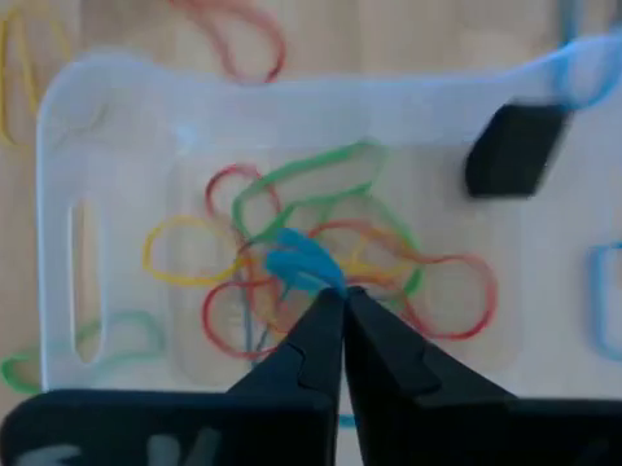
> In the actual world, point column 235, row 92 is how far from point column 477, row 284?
150 millimeters
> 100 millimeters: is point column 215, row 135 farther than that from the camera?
yes
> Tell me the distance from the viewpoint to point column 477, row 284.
201 millimeters
